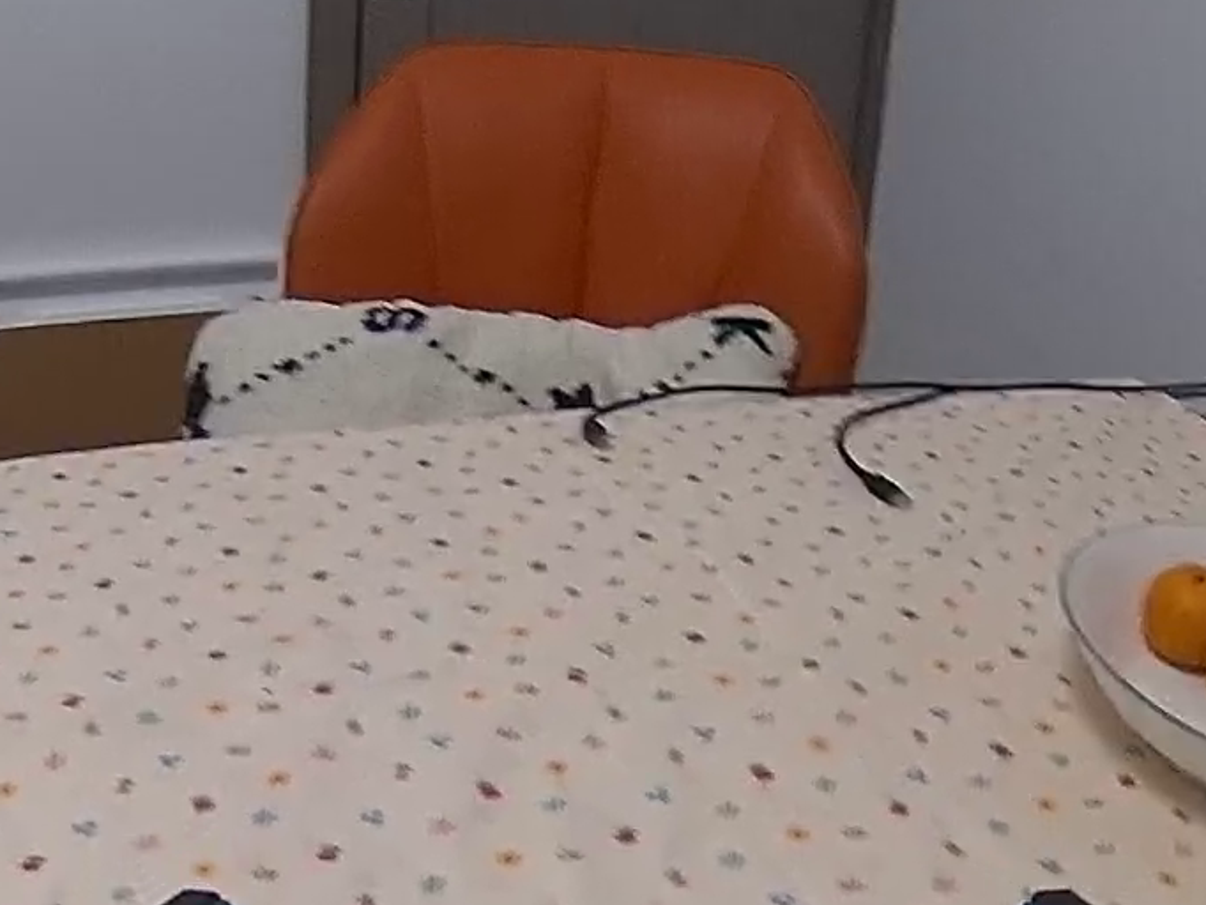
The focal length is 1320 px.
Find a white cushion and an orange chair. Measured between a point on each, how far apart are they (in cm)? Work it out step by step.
White cushion: at (487, 363), depth ≈ 99.6 cm
Orange chair: at (572, 191), depth ≈ 108.5 cm
Offset in the image plane ≈ 17.6 cm
Depth offset = 108.5 - 99.6 = 8.9 cm
Straight-line distance = sqrt(offset in the image plane^2 + depth offset^2) = sqrt(17.6^2 + 8.9^2) = 19.7 cm
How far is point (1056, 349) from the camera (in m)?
1.631
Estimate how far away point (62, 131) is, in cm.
157.2
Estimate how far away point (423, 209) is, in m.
1.059
